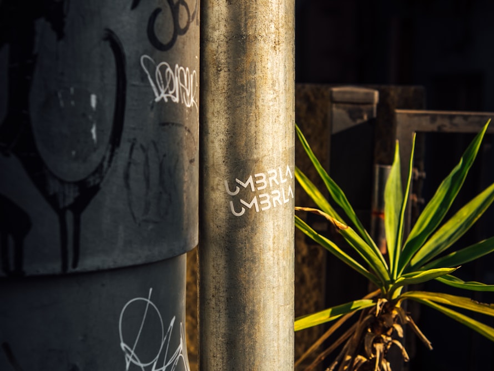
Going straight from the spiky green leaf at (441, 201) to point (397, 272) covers 0.16 m.
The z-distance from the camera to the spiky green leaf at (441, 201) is 1.65 m.
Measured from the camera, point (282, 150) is 1.45 m away.
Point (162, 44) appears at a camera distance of 1.34 m.
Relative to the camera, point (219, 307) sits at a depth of 1.45 m.
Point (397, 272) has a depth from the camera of 1.63 m.
